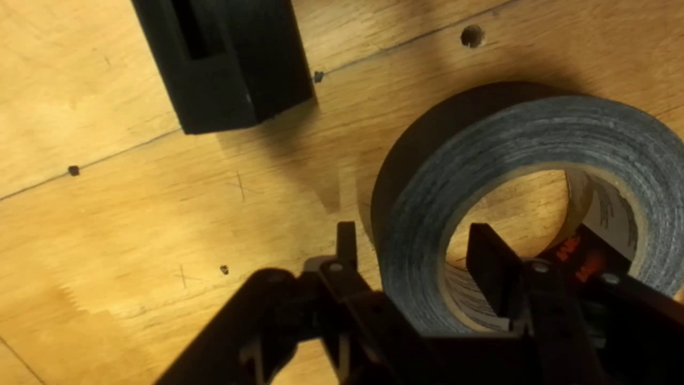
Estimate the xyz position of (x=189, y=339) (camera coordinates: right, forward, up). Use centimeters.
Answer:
(-9.2, 23.3, -8.6)

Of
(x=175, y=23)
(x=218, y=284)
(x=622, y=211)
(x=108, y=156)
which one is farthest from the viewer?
(x=218, y=284)

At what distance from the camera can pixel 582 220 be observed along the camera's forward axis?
19.5 cm

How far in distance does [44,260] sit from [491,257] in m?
0.226

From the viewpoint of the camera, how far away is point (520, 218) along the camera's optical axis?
0.206 m

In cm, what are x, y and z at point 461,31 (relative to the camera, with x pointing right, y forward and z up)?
(5.1, 17.0, 7.1)

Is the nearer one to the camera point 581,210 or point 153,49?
point 153,49

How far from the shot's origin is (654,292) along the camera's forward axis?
11.2 cm

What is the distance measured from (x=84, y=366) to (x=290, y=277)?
20.3 centimetres

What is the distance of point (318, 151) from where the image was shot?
0.623 ft

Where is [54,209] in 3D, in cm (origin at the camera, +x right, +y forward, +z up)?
(-14.8, 20.0, -0.8)

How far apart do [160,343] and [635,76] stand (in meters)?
0.286

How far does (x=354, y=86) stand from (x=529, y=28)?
0.080 m

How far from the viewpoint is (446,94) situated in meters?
0.180

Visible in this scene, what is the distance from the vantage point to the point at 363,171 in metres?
0.194

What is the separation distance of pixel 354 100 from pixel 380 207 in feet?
0.168

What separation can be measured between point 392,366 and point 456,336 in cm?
2.9

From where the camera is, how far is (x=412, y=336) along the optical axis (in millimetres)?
87

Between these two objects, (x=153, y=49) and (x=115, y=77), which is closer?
(x=153, y=49)

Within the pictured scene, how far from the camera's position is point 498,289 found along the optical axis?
13.8 centimetres

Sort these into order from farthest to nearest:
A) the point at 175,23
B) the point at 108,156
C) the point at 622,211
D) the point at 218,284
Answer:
the point at 218,284, the point at 108,156, the point at 622,211, the point at 175,23

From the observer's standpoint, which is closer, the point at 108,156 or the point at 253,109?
the point at 253,109

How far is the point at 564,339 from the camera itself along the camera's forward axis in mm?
86
